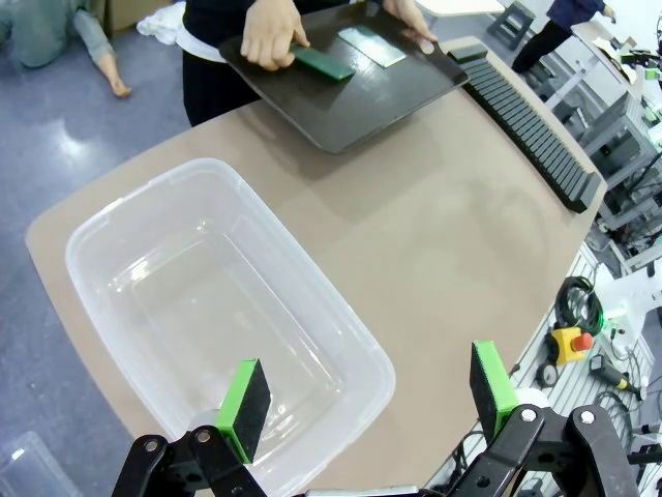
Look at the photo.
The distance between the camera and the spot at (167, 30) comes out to 165 cm.
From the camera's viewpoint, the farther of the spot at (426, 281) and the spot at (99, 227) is the spot at (426, 281).
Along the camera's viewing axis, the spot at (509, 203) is 68 cm out.
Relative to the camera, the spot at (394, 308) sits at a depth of 52 cm.
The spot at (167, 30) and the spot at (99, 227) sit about 188 cm from each other.
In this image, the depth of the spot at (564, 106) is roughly 211 cm.
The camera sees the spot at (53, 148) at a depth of 132 cm.
